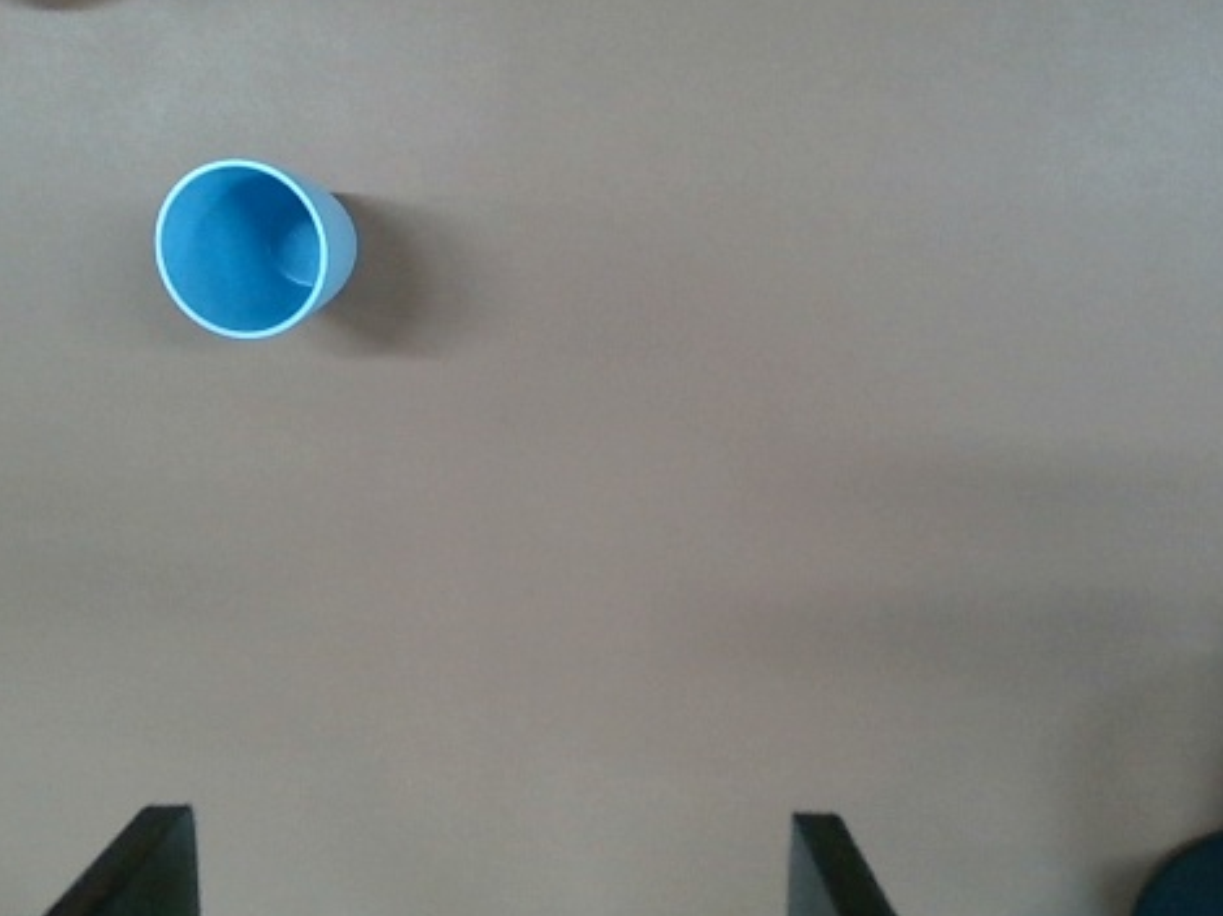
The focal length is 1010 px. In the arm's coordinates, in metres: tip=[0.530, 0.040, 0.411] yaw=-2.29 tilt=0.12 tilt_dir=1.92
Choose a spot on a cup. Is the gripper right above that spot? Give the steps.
Cup: at (258, 245)
Spot straight below the gripper: (584, 413)
Gap right in the image ≈ -0.175 m
Gap up in the image ≈ 0.095 m
Image right, in the arm's axes = (cos(yaw), sin(yaw)) = (cos(-2.29), sin(-2.29)) = (-0.659, -0.752)
Image up, in the arm's axes = (-sin(yaw), cos(yaw)) = (0.752, -0.659)
Move = gap right × image right + gap up × image up = -0.175 × (-0.659, -0.752) + 0.095 × (0.752, -0.659) = (0.187, 0.069) m
Target = tip + move = (0.530, 0.040) + (0.187, 0.069) = (0.717, 0.109) m
Distance to move = √(0.187² + 0.069²) = 0.199 m
Lined up (within 0.02 m)? 0.199 ≥ 0.02, so no
